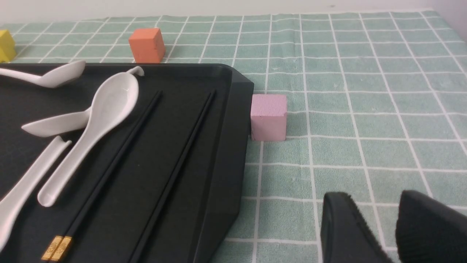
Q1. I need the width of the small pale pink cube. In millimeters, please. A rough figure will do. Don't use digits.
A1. thirty-four millimetres

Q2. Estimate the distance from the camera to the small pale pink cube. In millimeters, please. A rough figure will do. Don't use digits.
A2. three hundred thirteen millimetres

